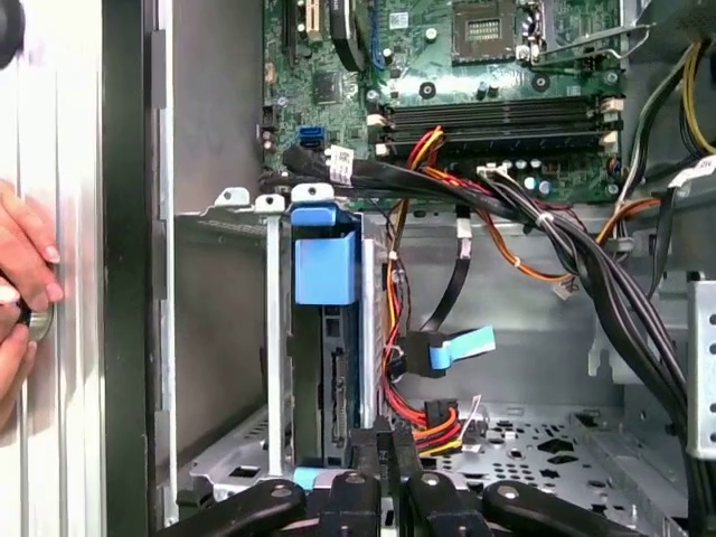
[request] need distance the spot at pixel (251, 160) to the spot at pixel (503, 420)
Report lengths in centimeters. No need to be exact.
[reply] 25 cm
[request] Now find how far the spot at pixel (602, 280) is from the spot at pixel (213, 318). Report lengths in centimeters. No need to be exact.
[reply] 20 cm
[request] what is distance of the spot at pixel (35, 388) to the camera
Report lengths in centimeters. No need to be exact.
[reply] 38 cm
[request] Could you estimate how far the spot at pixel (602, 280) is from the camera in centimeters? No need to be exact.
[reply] 20 cm
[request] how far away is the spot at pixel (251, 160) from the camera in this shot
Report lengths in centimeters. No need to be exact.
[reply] 31 cm
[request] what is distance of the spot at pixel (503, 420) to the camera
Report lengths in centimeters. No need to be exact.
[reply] 31 cm
